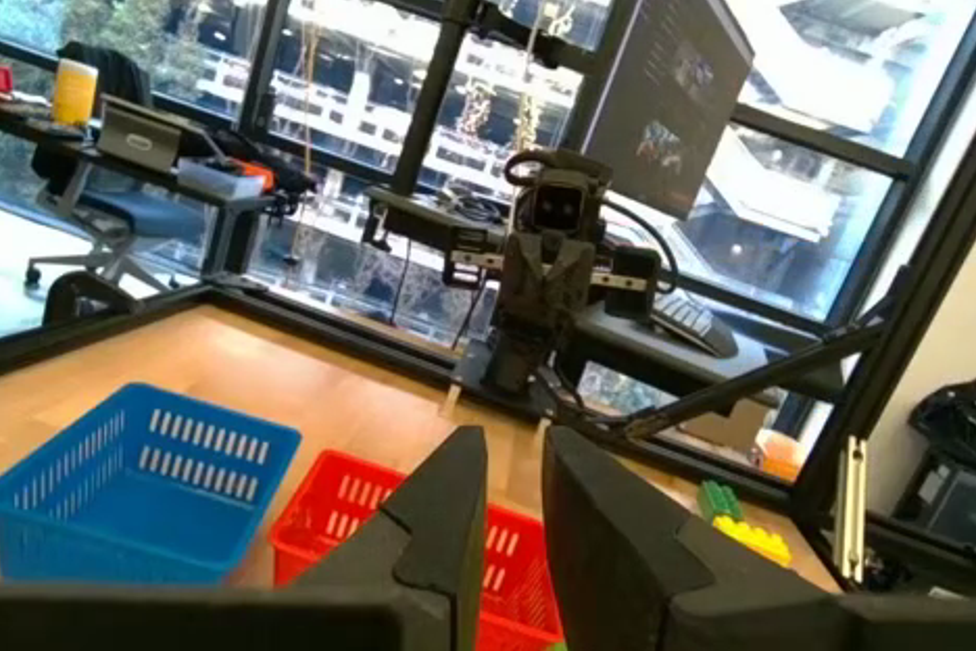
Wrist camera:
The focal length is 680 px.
(1) If we only count the gripper's forward direction, how far is the red basket seen at (347, 487) from the fingertips? Reply in plain English.
Solution: 0.273 m.
(2) what's the side-to-side gap from the fingers to the red basket seen at (347, 487)
Reply in plain English.
Solution: 0.078 m to the left or so.
(3) wrist camera vertical offset from the gripper's centerline to the red basket seen at (347, 487)
Reply in plain English.
Solution: Offset is 0.177 m down.
